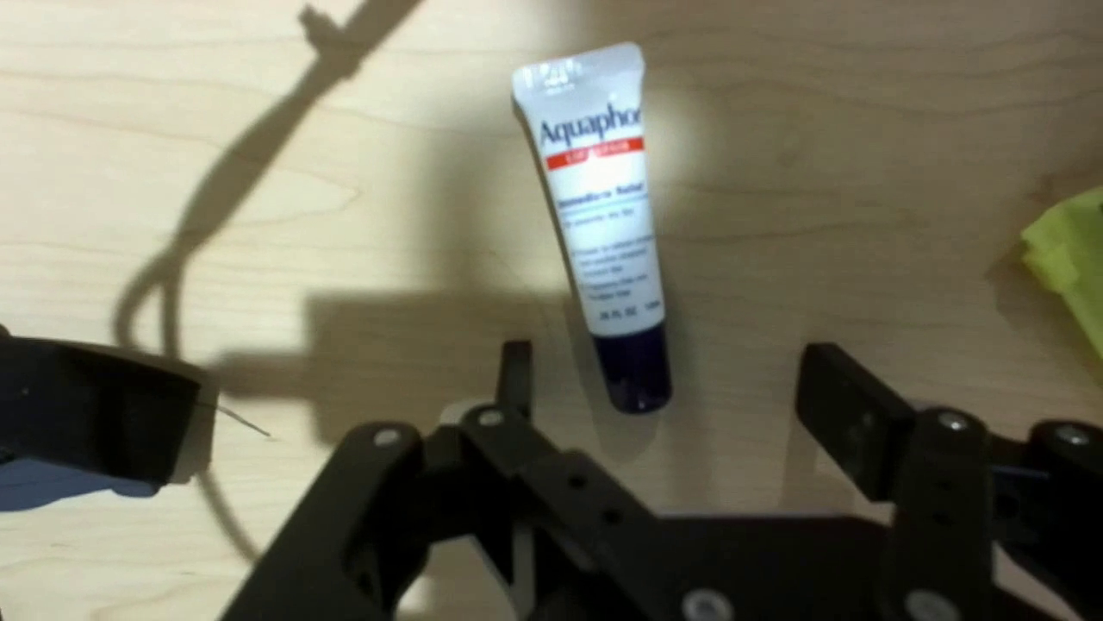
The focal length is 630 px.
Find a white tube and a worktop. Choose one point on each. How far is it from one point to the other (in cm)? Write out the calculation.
White tube: at (604, 216), depth: about 14.3 cm
Worktop: at (862, 285), depth: about 16.0 cm
Difference across the image: about 6.8 cm
Depth difference = 16.0 - 14.3 = 1.7 cm
Total distance = sqrt(difference across the image^2 + depth difference^2) = sqrt(6.8^2 + 1.7^2) = 7.0 cm
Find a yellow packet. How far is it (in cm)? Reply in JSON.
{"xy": [1068, 249], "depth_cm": 14.7}
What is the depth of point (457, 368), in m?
0.17
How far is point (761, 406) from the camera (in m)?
0.17
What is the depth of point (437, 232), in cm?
16.3
